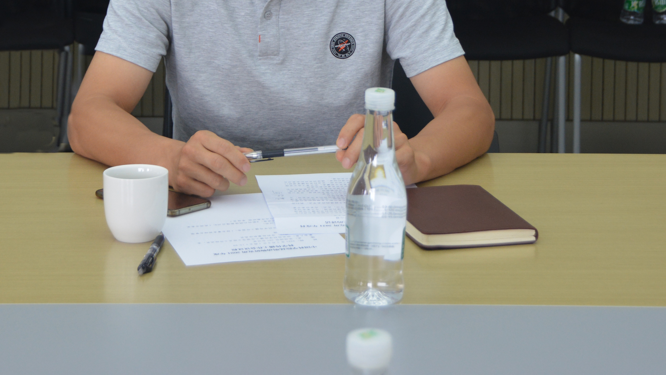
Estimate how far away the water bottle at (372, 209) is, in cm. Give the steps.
Opposite edges: (380, 87), (373, 305)
Physical size ≈ 24.0 cm
Size in the image = √((380 - 373)² + (305 - 87)²) = 218 px
Focal length ≈ 2090 px
Distance from the camera = focal length × physical size / size in the image = 2090 × 24.0 / 218 = 230.1 cm
